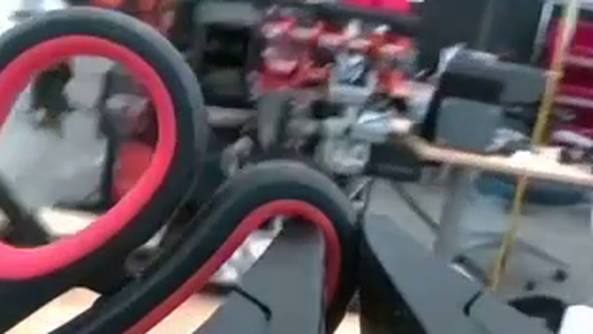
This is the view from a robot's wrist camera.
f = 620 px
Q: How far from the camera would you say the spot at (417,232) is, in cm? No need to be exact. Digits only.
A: 349
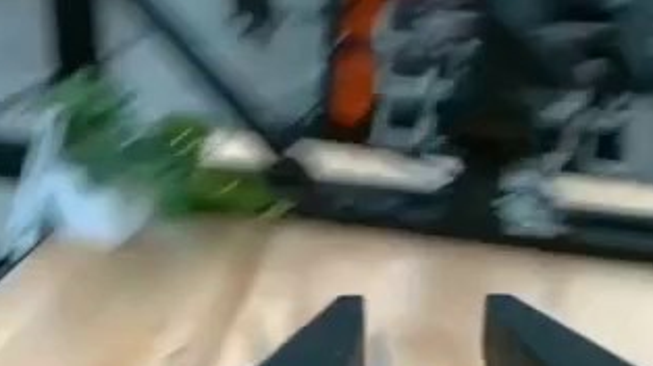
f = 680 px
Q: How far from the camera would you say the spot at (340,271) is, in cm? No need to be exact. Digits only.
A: 54
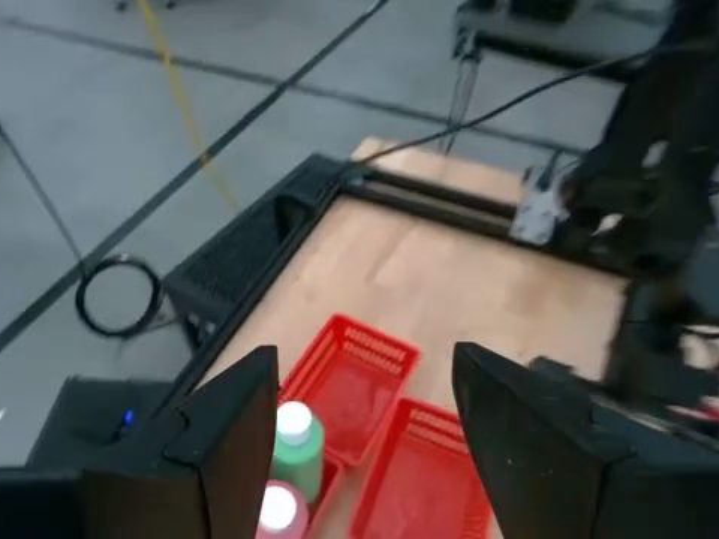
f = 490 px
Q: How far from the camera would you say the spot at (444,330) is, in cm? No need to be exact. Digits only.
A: 63
